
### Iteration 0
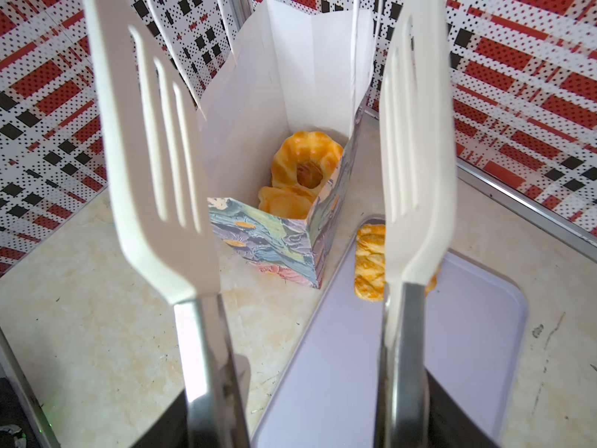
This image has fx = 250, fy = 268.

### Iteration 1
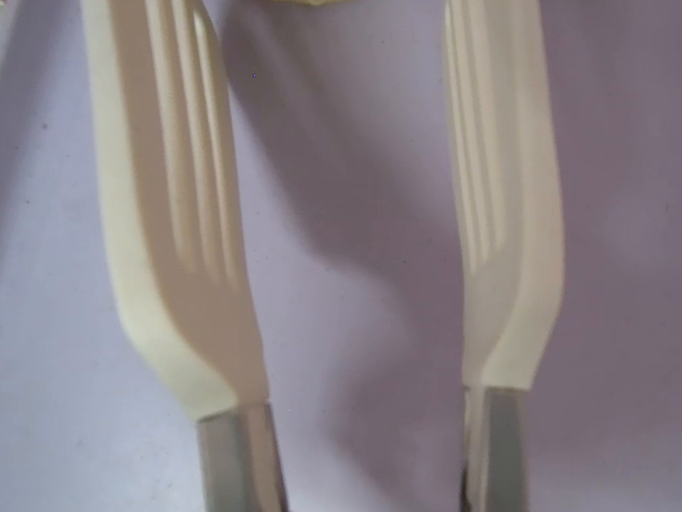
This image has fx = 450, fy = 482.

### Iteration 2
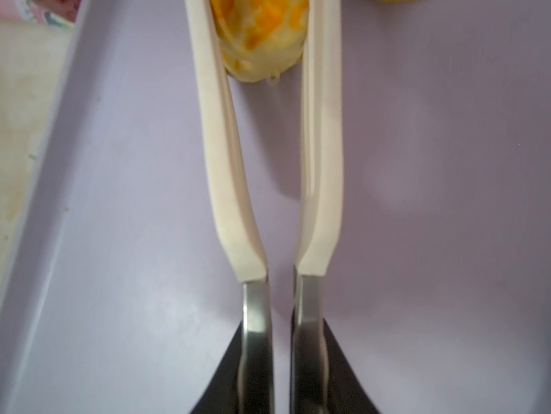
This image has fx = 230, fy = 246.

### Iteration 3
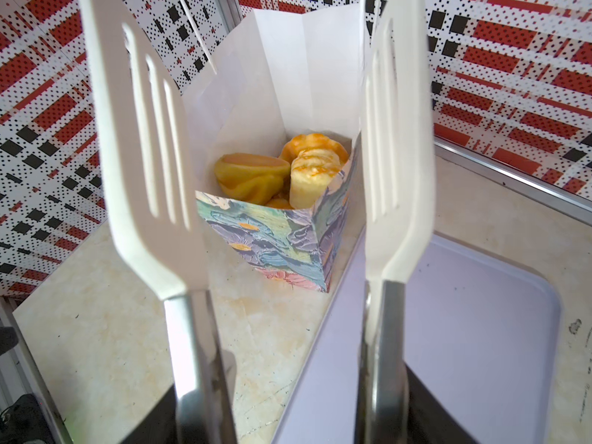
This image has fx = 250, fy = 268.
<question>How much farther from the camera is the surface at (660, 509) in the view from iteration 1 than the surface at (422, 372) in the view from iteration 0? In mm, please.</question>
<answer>54 millimeters</answer>
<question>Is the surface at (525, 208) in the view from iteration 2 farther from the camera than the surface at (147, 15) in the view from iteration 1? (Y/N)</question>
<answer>Y</answer>
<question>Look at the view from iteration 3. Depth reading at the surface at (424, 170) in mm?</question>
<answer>~64 millimeters</answer>
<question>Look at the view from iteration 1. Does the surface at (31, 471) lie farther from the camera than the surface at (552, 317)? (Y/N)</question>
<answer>Y</answer>
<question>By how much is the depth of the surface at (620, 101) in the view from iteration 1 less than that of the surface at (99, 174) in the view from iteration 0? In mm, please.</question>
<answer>446 millimeters</answer>
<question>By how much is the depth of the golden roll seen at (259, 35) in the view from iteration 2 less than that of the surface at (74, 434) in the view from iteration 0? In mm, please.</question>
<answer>298 millimeters</answer>
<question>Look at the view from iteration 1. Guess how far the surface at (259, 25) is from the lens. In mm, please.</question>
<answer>~121 millimeters</answer>
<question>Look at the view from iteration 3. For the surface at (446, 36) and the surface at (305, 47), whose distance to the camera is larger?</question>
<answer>the surface at (446, 36)</answer>
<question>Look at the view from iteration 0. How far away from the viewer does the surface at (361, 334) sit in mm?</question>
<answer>~373 millimeters</answer>
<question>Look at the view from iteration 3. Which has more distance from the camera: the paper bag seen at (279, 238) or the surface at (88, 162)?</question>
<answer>the surface at (88, 162)</answer>
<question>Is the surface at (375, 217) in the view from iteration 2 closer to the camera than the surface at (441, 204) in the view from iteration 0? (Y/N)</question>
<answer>N</answer>
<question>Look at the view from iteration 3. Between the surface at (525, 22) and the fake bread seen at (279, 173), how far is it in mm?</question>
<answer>~356 millimeters</answer>
